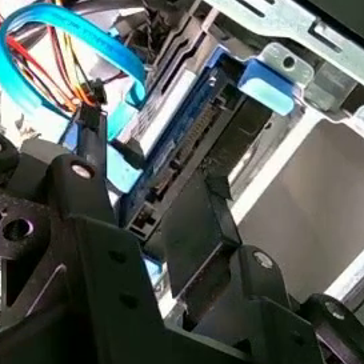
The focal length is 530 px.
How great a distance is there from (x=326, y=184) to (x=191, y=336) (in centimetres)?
18.3

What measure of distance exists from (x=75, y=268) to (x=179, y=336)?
2.1cm

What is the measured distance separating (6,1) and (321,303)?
0.799 ft

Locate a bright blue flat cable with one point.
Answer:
(51,15)

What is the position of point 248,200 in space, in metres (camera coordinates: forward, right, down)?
(0.182, 0.022, 0.006)

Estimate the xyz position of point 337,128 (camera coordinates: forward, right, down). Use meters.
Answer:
(0.276, 0.077, -0.026)

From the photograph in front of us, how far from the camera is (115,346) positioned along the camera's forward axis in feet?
0.230

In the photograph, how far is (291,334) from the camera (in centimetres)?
9.7

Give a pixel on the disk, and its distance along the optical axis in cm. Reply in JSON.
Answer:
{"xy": [189, 150], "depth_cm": 17.5}

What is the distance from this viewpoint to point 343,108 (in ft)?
0.564

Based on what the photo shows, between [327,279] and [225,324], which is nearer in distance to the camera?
[225,324]

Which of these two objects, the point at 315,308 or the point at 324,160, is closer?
the point at 315,308

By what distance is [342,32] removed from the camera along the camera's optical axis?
148mm

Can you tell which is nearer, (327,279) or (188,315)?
(188,315)

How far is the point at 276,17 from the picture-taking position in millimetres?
145

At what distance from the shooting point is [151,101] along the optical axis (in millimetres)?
209

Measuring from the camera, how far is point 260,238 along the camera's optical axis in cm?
29.8

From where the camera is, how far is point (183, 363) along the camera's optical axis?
0.084m

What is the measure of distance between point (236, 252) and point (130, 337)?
0.182ft
